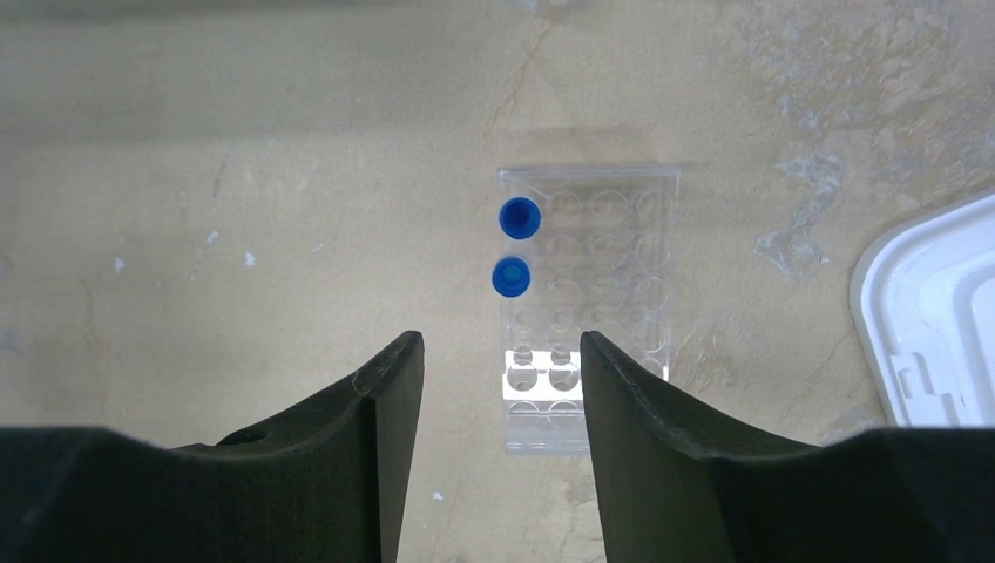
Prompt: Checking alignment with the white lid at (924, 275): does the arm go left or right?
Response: right

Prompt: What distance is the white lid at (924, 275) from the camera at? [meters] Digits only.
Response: 0.232

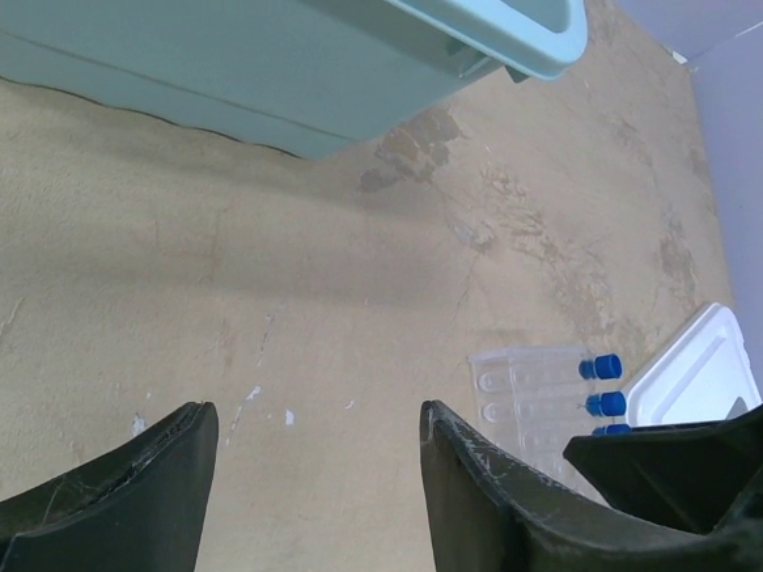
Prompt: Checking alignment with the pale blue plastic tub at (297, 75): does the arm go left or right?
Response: left

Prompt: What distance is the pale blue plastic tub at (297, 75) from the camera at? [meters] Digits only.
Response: 0.214

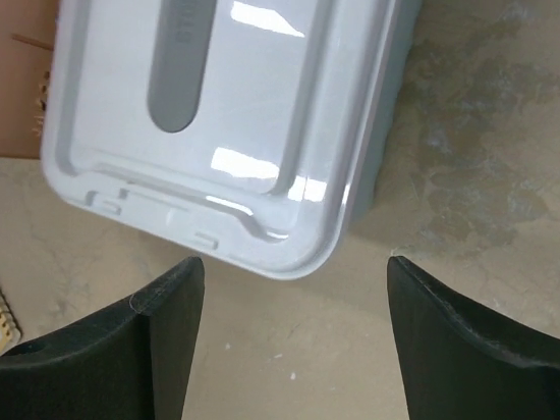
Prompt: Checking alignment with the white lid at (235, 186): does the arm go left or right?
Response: left

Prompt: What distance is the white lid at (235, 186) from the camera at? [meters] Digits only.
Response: 0.227

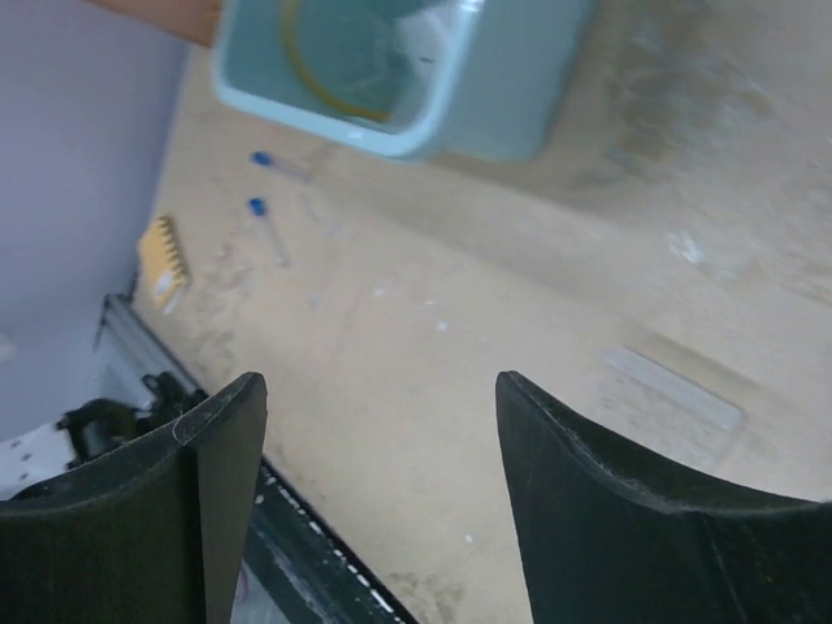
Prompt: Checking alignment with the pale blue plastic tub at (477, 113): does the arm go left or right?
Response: right

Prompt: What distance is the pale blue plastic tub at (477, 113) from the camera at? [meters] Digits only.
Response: 0.299

